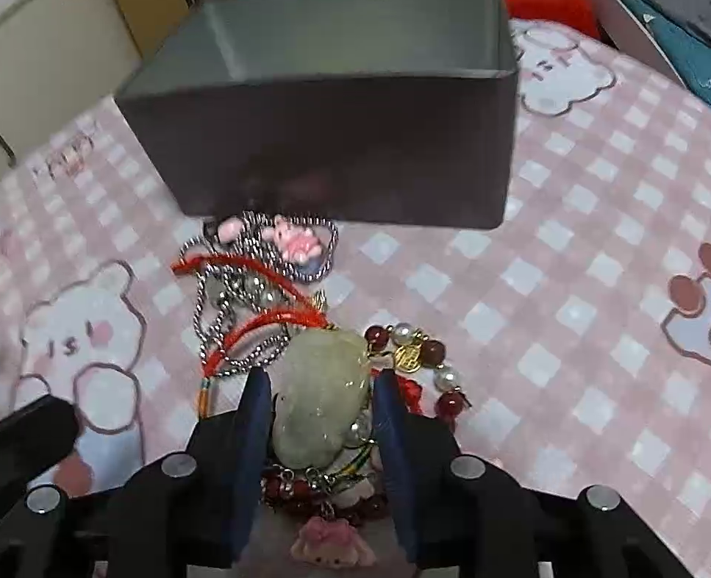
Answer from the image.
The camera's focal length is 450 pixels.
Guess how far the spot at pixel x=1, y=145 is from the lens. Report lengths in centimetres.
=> approximately 56.5 cm
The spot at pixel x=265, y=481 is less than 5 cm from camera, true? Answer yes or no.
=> no
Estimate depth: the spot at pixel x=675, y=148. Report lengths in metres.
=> approximately 0.176 m
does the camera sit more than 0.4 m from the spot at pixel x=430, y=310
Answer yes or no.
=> no
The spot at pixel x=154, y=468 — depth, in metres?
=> approximately 0.074 m
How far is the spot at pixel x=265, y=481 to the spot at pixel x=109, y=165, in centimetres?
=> approximately 20.3 cm
